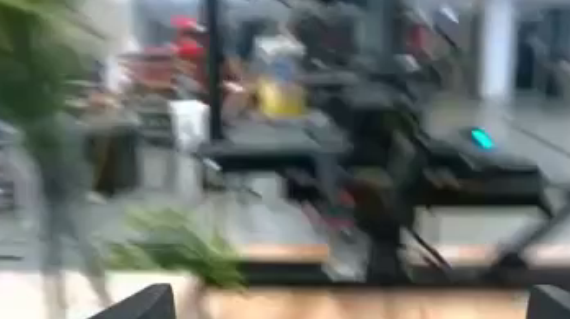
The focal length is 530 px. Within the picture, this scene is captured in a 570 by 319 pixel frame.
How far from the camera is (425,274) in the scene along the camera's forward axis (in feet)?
2.734

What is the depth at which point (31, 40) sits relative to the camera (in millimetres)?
324

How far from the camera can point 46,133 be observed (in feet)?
1.114

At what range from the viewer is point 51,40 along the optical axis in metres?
0.330

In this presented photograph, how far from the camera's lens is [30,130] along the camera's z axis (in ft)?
1.107
